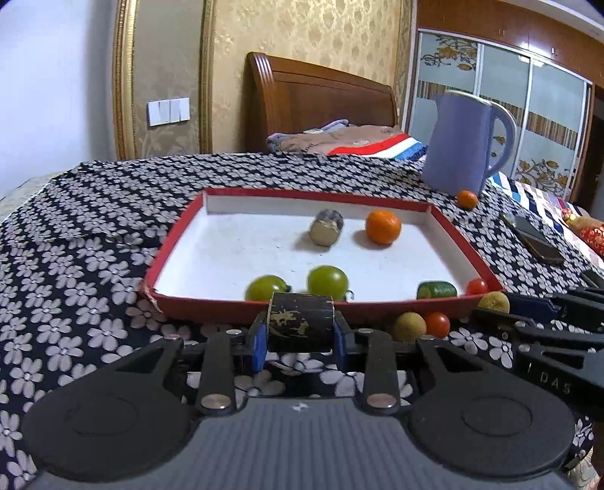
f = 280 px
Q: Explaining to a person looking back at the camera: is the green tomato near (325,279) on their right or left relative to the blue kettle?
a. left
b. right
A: b
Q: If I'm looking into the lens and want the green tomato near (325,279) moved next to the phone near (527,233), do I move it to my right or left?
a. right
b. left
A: b
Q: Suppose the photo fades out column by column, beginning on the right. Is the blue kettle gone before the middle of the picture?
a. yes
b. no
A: a
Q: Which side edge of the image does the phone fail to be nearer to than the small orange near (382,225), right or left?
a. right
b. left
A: b
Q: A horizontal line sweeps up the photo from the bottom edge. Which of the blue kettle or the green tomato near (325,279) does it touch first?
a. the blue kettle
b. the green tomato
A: b
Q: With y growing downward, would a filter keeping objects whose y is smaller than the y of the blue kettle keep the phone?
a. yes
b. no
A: b
